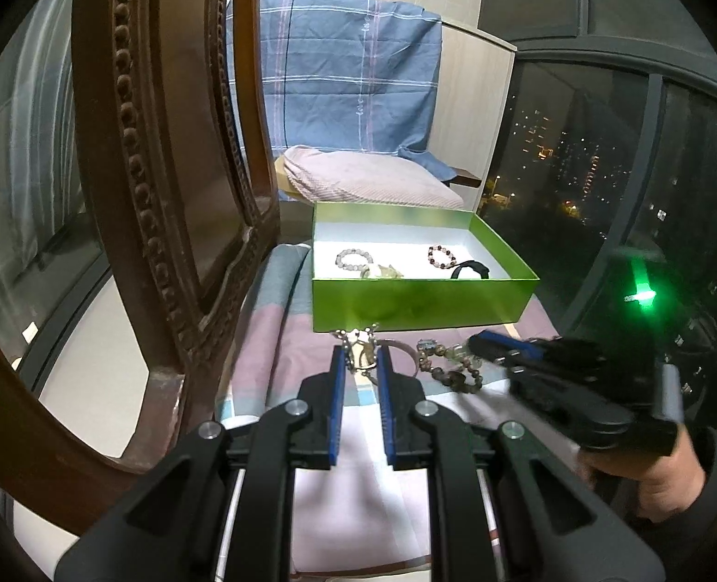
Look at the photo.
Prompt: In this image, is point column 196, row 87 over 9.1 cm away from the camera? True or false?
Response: True

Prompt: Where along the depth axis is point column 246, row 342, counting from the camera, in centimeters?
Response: 24.3 cm

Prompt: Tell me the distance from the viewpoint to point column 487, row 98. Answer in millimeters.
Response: 922 mm

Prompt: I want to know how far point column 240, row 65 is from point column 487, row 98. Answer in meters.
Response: 1.114 m

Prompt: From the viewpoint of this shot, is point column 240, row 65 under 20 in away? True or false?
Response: True

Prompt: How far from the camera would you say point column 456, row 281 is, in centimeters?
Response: 28.6 cm

